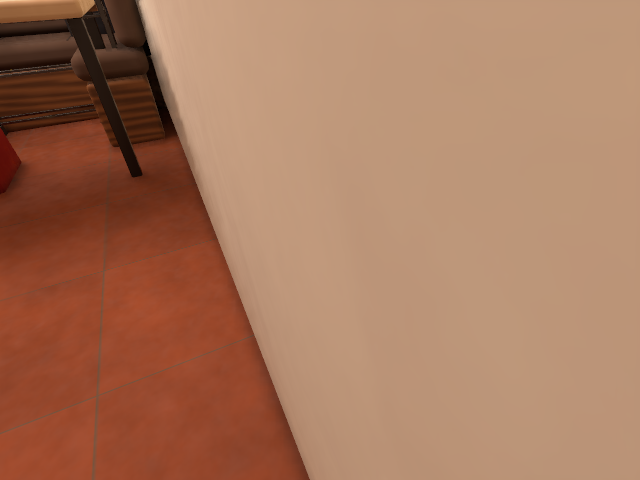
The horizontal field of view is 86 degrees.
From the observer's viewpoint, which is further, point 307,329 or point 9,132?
point 9,132

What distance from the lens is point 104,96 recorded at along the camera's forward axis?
4.743 ft

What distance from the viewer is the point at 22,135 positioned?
86.73 inches

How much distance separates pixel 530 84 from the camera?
5.7cm

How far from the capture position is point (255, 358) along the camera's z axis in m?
0.86

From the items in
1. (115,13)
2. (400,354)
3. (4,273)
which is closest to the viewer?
(400,354)

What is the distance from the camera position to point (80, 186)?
1.62 m

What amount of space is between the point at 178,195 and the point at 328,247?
1507mm

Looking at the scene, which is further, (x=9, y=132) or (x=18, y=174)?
(x=9, y=132)

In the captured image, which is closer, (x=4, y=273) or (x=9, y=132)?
(x=4, y=273)

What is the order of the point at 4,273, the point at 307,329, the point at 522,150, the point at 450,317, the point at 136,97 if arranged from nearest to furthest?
the point at 522,150, the point at 450,317, the point at 307,329, the point at 4,273, the point at 136,97

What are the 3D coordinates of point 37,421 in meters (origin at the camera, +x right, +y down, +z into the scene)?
(-0.626, 0.402, 0.757)

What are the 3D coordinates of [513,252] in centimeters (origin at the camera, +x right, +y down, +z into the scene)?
(4.0, 0.3, 7.0)

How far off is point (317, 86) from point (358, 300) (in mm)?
92

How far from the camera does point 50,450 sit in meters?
0.71

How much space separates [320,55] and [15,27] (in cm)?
334.6

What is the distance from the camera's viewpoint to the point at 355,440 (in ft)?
0.78

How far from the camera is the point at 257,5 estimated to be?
16.5cm

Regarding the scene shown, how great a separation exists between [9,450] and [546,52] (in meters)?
1.06

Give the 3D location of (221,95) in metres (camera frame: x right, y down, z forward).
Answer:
(-0.094, -0.138, 0.326)

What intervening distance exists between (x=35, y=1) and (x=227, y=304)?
3.299 feet

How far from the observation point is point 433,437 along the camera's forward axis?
0.13 metres
